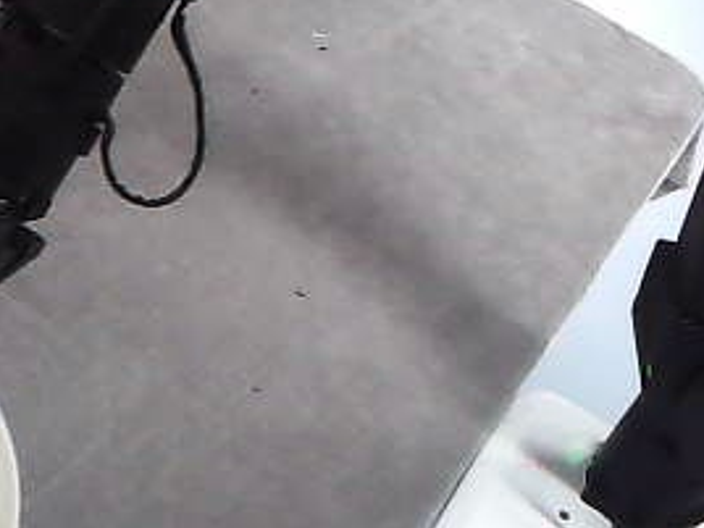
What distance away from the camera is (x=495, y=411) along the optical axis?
2.125 feet

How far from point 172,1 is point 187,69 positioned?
0.305 m

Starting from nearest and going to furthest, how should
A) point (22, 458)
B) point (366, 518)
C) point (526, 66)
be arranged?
1. point (22, 458)
2. point (366, 518)
3. point (526, 66)

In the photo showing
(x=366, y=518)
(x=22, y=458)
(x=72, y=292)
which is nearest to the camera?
(x=22, y=458)

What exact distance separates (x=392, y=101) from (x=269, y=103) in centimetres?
9.9

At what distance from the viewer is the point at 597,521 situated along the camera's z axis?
0.606 metres

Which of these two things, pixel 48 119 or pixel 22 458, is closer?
pixel 48 119

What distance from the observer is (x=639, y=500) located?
58.9 centimetres

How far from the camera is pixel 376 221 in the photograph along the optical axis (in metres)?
0.733

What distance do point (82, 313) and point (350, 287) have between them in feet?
0.534

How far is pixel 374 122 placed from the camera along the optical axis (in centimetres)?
81.3

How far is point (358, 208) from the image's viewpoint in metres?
0.735

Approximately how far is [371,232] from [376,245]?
0.013 meters

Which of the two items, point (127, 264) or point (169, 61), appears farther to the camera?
point (169, 61)

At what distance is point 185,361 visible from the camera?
0.592 meters

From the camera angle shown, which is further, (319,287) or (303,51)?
(303,51)

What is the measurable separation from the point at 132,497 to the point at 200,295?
0.465ft

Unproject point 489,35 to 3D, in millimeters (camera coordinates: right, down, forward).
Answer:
(107, -179, 954)

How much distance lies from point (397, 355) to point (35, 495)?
0.225 meters

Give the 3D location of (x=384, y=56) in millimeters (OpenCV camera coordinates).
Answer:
(23, -151, 877)

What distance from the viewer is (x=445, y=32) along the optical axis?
0.934m

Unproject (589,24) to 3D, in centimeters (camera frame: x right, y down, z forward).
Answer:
(19.8, -20.0, 102.5)

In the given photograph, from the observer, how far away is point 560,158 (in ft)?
2.817
